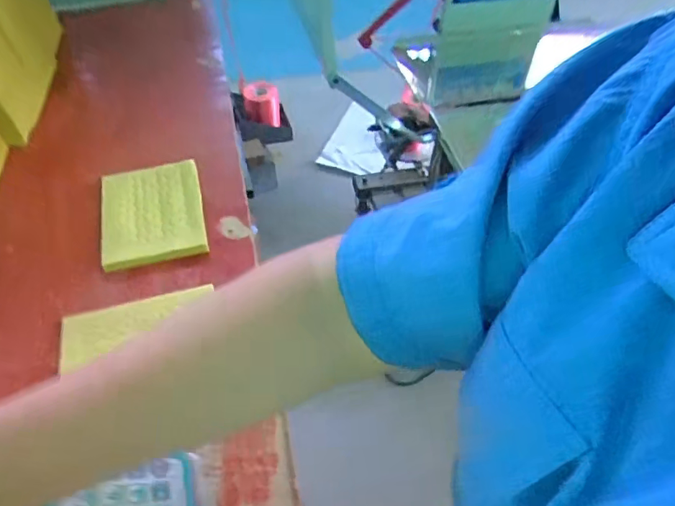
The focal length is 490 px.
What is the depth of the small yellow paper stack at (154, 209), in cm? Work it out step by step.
Edges: (100, 225), (203, 205)
Real span ~ 12.8 cm
Span in the image = sqrt((203 - 100)**2 + (225 - 205)**2) = 105 px
Distance = focal length * real span / span in the image = 490 * 12.8 / 105 = 59.7 cm
